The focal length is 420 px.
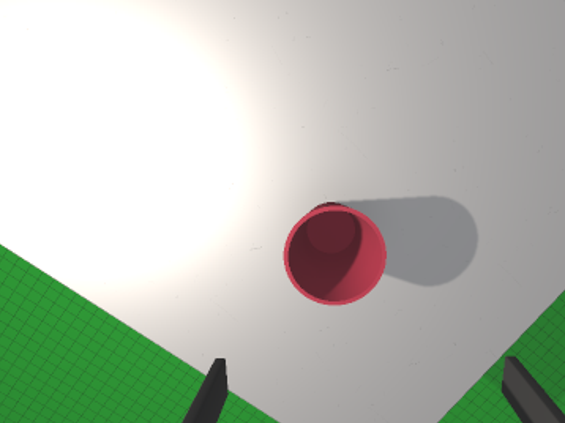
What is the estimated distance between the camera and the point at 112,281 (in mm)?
399

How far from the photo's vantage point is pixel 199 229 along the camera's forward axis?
0.386 metres

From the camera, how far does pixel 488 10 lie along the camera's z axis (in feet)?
1.113

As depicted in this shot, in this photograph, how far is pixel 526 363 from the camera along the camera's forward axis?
1.068 metres

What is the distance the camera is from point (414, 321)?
381 millimetres

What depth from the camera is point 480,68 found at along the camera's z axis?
0.345 m

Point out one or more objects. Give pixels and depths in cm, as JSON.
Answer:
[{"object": "cup", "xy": [335, 254], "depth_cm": 36.9}]
